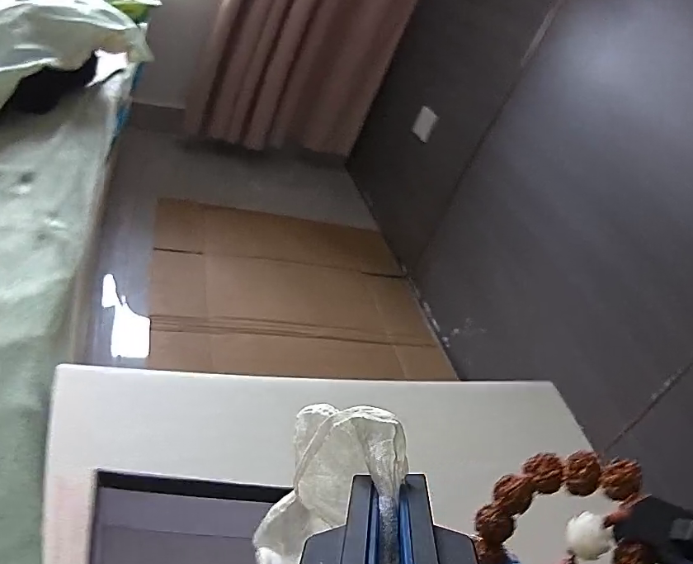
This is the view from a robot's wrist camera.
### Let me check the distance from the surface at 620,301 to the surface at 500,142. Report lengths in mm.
roughly 496 mm

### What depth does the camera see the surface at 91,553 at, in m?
roughly 0.166 m

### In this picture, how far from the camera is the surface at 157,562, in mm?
roughly 206 mm

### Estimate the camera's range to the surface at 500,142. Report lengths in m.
roughly 1.098 m

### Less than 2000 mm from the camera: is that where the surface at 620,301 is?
yes

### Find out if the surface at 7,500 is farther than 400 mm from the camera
no

